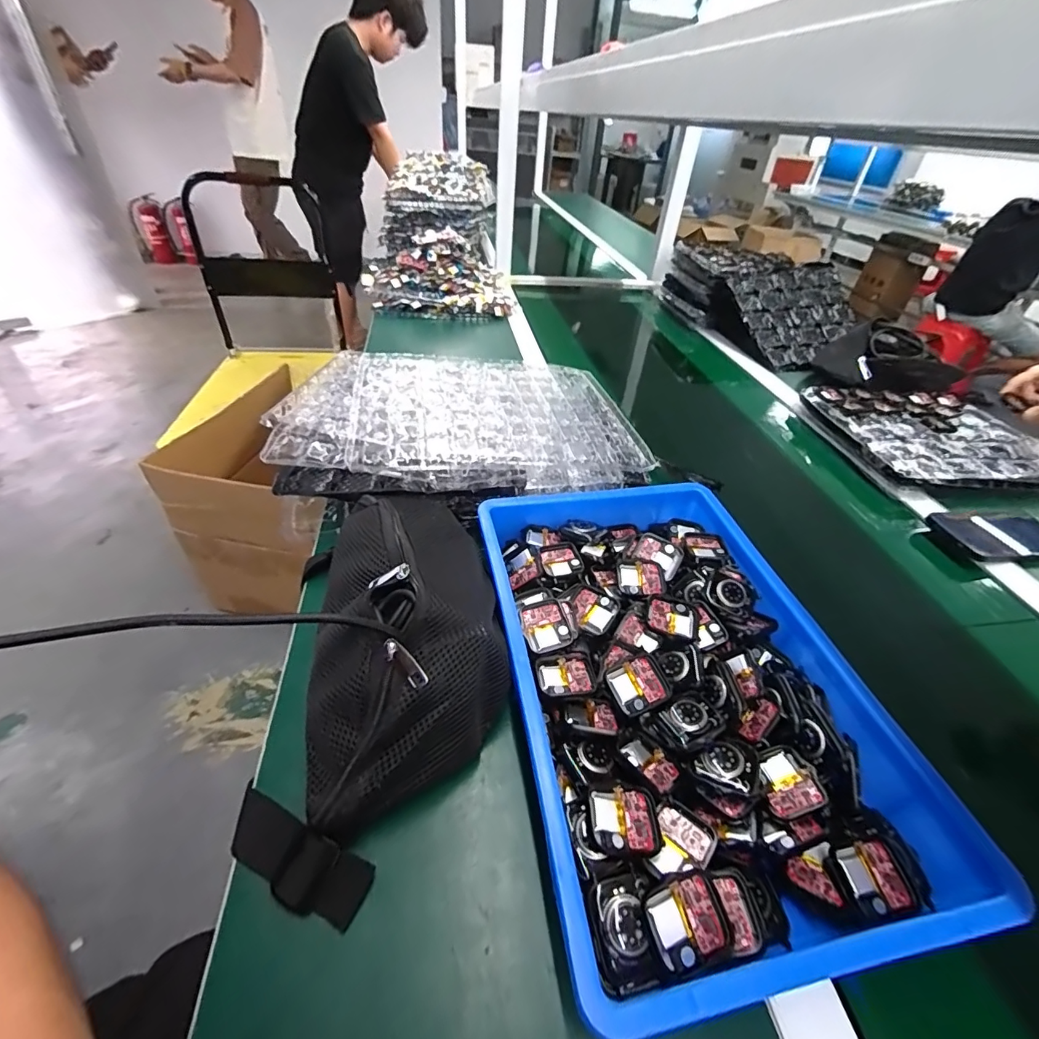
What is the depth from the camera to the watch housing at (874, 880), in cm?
27.3
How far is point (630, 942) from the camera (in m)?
0.24
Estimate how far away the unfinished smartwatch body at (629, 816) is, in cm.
27.7
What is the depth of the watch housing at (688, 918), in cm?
24.5
